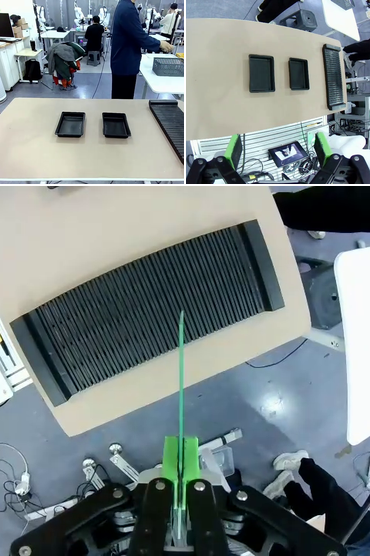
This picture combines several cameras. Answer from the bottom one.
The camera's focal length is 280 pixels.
Any idea how far the surface at (100, 434) is from the slotted rack @ (153, 313)?
Answer:
Roughly 123.7 centimeters
If I'm looking through this camera, how far away is the surface at (111, 369)?
Answer:
Roughly 49.9 centimeters
Please tell me the depth of the slotted rack @ (153, 313) as seen from the camera.
Answer:
Roughly 48.6 centimeters
